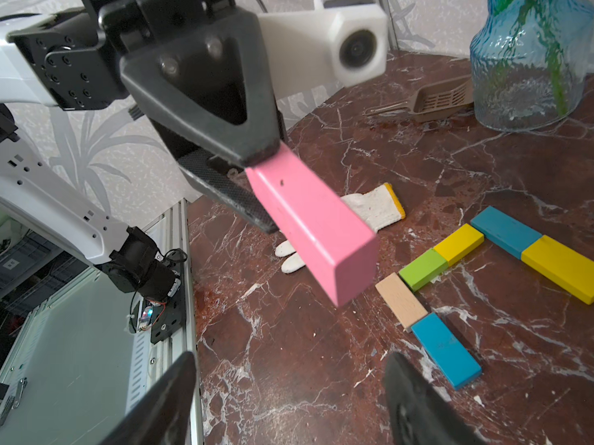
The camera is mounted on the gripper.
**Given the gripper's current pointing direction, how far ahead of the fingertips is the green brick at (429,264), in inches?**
7.9in

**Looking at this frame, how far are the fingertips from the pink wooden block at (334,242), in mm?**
48mm

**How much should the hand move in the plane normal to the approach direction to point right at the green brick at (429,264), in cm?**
16.5cm right, 11.6cm down

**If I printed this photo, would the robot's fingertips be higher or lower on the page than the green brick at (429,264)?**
lower

